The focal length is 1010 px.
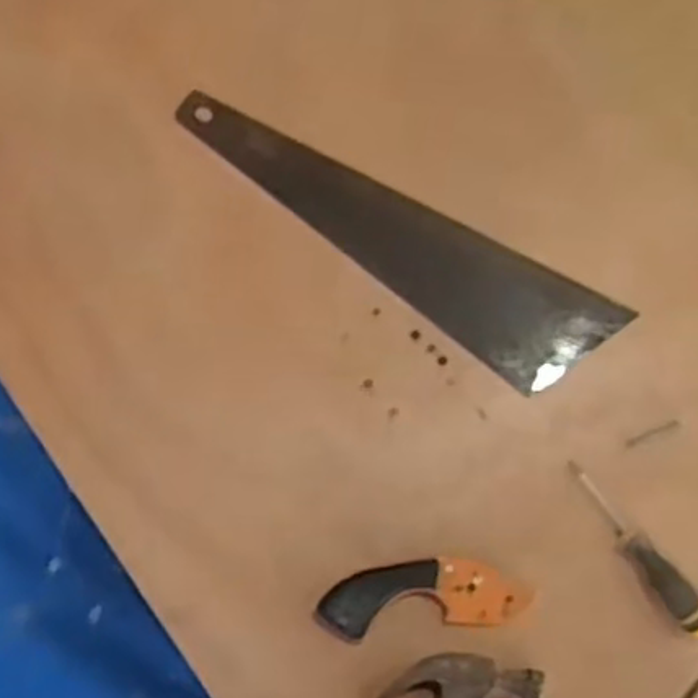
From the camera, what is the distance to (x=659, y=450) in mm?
855

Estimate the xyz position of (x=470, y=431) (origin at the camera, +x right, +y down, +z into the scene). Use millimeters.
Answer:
(104, 70, 848)

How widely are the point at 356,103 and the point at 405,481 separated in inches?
14.54

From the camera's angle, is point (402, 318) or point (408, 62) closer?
point (402, 318)

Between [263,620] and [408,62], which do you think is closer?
[263,620]

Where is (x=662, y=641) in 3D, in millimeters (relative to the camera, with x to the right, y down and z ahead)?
(244, 227, 766)

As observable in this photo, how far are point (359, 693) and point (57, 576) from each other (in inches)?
32.87

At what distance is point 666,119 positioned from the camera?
879 millimetres

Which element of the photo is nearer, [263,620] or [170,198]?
[263,620]

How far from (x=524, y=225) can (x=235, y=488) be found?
1.164 ft

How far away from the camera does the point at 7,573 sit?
1.519m

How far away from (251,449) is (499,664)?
26.7 cm

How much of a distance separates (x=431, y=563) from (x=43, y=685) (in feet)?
2.908

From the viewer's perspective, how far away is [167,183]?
0.916 meters

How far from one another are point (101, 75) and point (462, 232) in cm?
36.2

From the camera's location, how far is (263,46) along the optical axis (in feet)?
3.134

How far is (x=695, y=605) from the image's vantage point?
30.27 inches

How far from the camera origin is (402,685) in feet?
2.614

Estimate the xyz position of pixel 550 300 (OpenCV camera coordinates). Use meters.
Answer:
(0.172, -0.041, 0.847)

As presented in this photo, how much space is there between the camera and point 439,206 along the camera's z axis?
0.952 meters

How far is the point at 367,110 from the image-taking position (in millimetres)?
965
